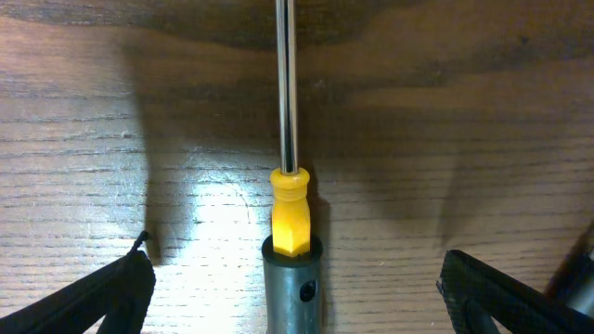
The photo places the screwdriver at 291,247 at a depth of 0.08 meters.
